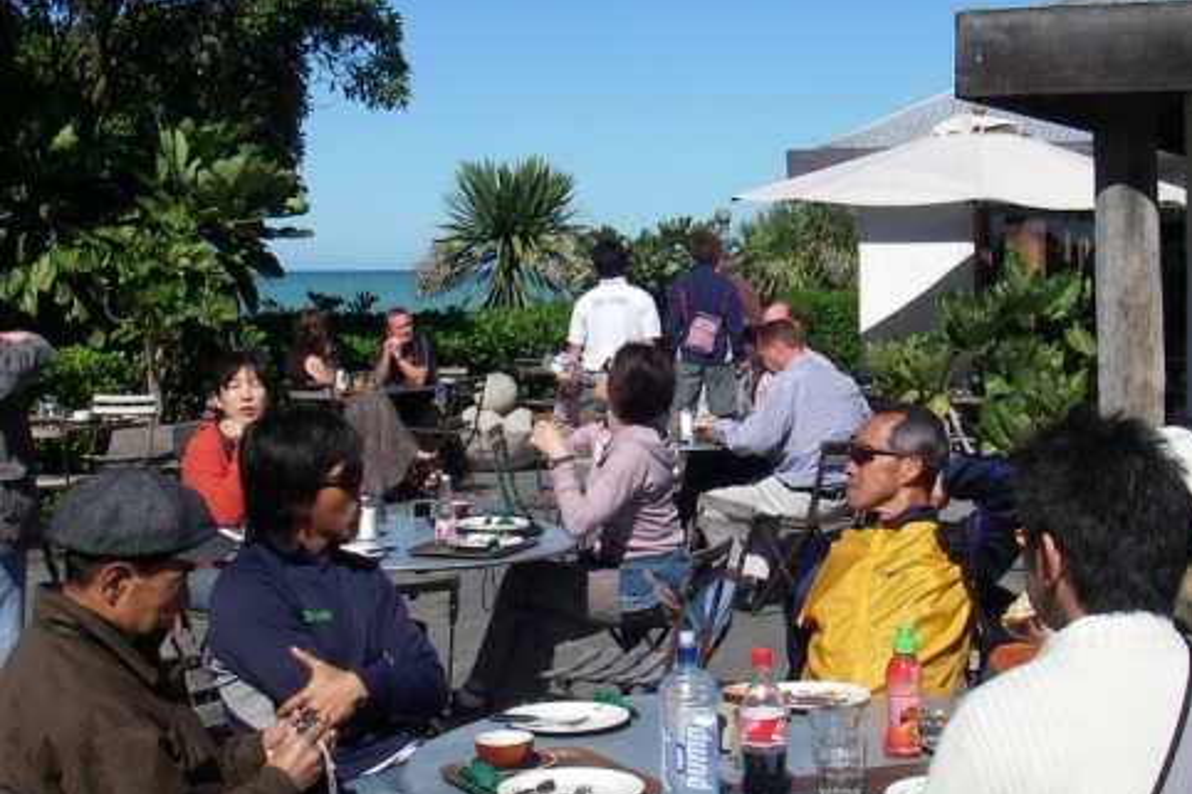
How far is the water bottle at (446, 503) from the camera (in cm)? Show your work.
Opposite edges: (441, 470), (447, 545)
Real size ≈ 27.7 cm
Apparent size = sqrt((447 - 441)^2 + (545 - 470)^2) = 75 px
Focal length ≈ 1810 px
Distance = focal length * real size / apparent size = 1810 * 27.7 / 75 = 668.5 cm
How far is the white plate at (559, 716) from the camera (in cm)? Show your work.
Opposite edges: (504, 717), (632, 717)
Real size ≈ 28.7 cm
Apparent size = 632 - 504 = 128 px
Distance = focal length * real size / apparent size = 1810 * 28.7 / 128 = 405.8 cm
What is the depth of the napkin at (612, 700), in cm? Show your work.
Opposite edges: (591, 688), (640, 712)
Real size ≈ 12.8 cm
Apparent size = sqrt((640 - 591)^2 + (712 - 688)^2) = 55 px
Distance = focal length * real size / apparent size = 1810 * 12.8 / 55 = 421.2 cm
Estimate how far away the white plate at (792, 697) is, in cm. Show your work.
Opposite edges: (722, 697), (872, 698)
Real size ≈ 35.1 cm
Apparent size = sqrt((872 - 722)^2 + (698 - 697)^2) = 150 px
Distance = focal length * real size / apparent size = 1810 * 35.1 / 150 = 423.5 cm
